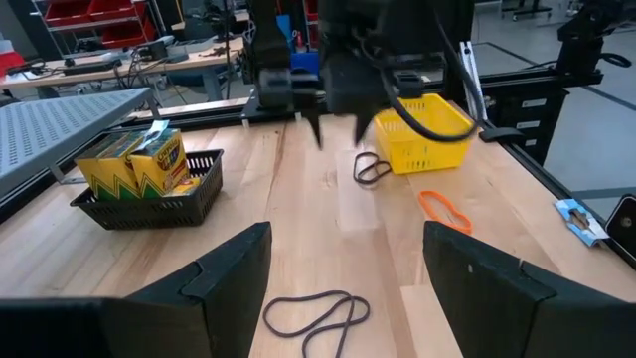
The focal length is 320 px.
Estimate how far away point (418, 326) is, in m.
0.25
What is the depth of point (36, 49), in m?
3.73
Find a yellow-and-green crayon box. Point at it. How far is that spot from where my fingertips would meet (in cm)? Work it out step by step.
Where the fingertips would meet: pixel (350, 238), depth ≈ 11.0 cm
Yellow-and-green crayon box: pixel (160, 164), depth ≈ 36.1 cm
Forward = object depth − fingertip depth = 36.1 − 11.0 = 25.1 cm
Right of the fingertips ≈ -19.0 cm
Down from the fingertips ≈ -3.9 cm
Distance = √(forward² + right² + down²) = √(25.1² + (-19.0)² + (-3.9)²) = 31.7 cm
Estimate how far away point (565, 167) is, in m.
1.78
